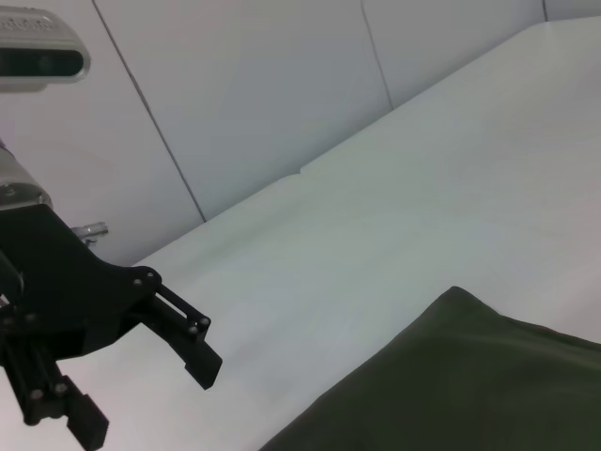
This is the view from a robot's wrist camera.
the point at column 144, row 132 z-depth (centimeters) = 79.8
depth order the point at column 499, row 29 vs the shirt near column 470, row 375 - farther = point at column 499, row 29
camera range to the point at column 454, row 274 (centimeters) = 49.8
